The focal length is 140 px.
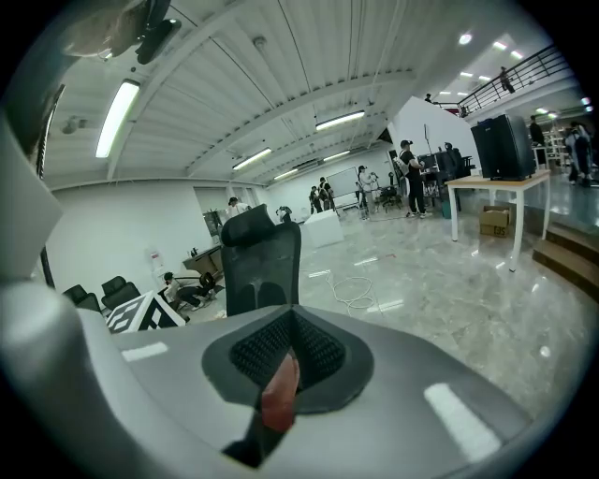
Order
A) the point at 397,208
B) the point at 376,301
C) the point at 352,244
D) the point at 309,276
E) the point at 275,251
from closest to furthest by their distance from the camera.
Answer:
the point at 275,251 < the point at 376,301 < the point at 309,276 < the point at 352,244 < the point at 397,208

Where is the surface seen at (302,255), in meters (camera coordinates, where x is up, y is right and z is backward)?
(-0.435, 0.138, -2.945)

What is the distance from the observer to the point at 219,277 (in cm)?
303.8

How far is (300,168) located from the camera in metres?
5.135

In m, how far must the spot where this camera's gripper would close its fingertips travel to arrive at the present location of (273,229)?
0.595

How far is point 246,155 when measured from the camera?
3.772 m

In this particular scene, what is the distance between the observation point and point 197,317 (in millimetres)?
1707

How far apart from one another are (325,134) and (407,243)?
3800 mm

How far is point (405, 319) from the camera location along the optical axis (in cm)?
80.9

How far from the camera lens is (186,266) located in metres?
2.668

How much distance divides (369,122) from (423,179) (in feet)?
8.603

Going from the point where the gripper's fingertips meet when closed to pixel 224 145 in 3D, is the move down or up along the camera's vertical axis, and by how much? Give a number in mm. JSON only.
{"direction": "up", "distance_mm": 2011}

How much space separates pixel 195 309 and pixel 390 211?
531.5 centimetres

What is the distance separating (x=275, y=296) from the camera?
0.619 metres

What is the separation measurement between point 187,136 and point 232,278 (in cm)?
289.6

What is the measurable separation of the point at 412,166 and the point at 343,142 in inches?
127.81

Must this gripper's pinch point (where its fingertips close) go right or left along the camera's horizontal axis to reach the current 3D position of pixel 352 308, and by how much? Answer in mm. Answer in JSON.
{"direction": "right", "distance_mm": 523}

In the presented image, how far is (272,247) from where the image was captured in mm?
686

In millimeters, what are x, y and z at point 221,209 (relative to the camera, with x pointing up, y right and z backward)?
(883, -2522, -4405)

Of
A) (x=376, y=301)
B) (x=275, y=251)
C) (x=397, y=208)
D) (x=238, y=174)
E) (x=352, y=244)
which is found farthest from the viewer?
(x=238, y=174)

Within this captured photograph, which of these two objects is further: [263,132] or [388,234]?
[263,132]

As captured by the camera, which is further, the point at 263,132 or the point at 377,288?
the point at 263,132

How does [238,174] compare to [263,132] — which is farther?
[238,174]

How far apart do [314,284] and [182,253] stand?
3.044 m

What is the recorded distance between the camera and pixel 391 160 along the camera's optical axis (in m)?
4.507

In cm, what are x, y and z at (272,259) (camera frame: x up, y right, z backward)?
(-11.8, -11.3, -67.1)

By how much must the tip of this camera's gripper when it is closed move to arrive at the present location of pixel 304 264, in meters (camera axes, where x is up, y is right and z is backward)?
(-0.468, 0.158, -2.383)
